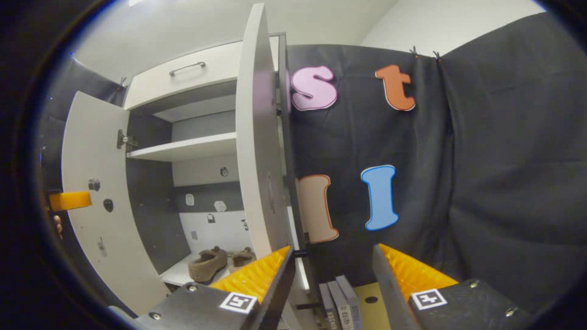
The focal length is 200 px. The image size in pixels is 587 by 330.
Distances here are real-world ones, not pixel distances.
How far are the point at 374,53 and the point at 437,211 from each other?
2.877 feet

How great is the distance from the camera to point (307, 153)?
691mm

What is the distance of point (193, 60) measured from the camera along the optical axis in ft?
1.35

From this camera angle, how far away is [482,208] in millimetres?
466

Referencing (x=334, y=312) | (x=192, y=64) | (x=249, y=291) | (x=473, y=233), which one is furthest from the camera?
(x=473, y=233)

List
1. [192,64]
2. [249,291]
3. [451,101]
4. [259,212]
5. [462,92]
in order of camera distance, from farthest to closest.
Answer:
[451,101], [462,92], [192,64], [259,212], [249,291]

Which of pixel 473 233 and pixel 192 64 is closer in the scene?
pixel 192 64

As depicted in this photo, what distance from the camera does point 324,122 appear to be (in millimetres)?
689

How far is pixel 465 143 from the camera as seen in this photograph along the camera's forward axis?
0.57 metres

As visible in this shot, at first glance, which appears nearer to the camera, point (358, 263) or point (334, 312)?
point (334, 312)

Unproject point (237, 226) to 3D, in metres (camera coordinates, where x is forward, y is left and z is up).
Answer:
(0.667, 0.216, -0.252)

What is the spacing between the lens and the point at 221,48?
41.2 cm

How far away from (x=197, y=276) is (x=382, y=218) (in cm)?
68.5

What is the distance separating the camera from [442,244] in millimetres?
645

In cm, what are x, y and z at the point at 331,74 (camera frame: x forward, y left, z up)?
(69.9, -13.6, 41.4)

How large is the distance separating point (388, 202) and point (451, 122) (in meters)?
0.52

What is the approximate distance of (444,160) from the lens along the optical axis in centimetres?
64.5

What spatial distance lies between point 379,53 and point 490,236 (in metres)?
1.04

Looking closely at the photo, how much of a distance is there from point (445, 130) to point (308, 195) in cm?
66.6

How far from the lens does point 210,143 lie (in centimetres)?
43.5

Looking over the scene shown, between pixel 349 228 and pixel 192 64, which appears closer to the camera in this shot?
pixel 192 64

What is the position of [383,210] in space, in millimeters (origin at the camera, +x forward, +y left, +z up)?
(671, -342, -200)

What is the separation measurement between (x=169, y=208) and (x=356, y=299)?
71.5 cm
